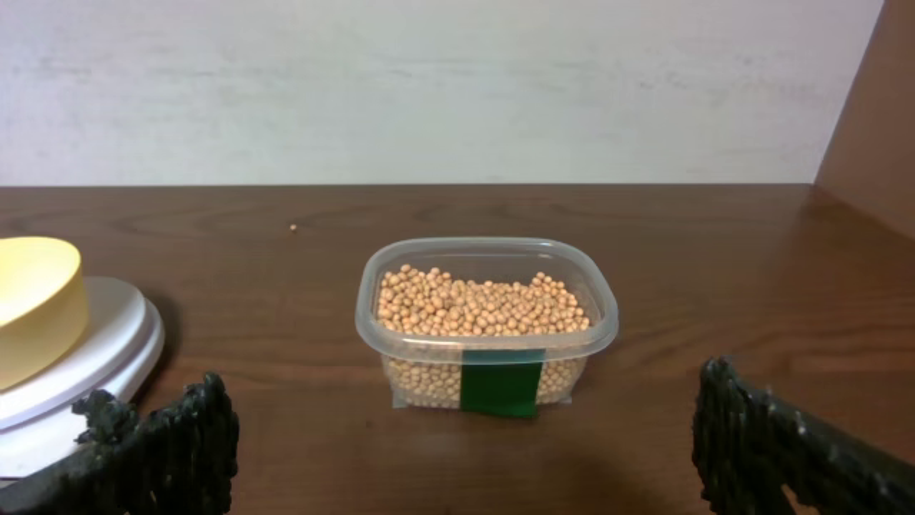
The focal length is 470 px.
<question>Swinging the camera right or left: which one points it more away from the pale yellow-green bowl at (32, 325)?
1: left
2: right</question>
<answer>2</answer>
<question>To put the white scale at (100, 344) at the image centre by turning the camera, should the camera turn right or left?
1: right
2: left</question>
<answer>2</answer>
